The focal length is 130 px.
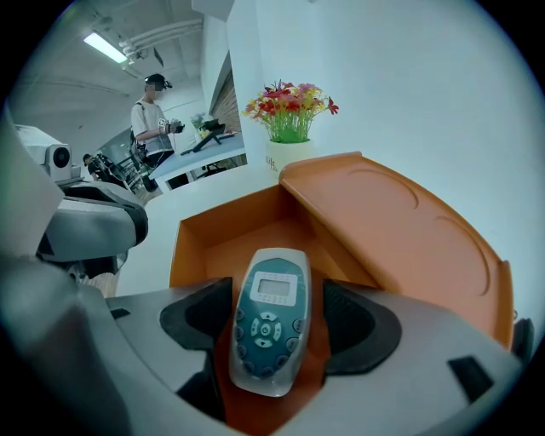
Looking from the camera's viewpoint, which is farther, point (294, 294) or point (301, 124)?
point (301, 124)

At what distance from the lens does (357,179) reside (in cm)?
12.4

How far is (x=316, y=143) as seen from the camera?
44.3cm

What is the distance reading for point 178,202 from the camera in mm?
265

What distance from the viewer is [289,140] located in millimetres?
229

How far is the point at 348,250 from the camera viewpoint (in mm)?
75

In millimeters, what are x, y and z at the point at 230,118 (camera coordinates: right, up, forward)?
(-642, 1435, 1563)

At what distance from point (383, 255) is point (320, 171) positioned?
107 millimetres

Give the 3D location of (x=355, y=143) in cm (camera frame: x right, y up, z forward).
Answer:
(23.7, 21.3, 30.8)

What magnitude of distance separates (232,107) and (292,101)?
172.7 centimetres

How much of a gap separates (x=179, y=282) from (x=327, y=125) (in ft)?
1.727

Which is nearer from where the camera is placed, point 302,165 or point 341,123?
point 302,165

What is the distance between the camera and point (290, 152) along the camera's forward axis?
0.764 ft

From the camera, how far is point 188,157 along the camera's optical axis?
73.3 centimetres

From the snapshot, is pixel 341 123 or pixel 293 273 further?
pixel 341 123

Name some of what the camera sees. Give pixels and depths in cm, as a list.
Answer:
- open orange container (218,226): 14.0 cm
- grey remote control (270,319): 6.6 cm

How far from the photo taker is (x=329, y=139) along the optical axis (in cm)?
38.3

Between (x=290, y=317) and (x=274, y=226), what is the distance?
4.49 inches
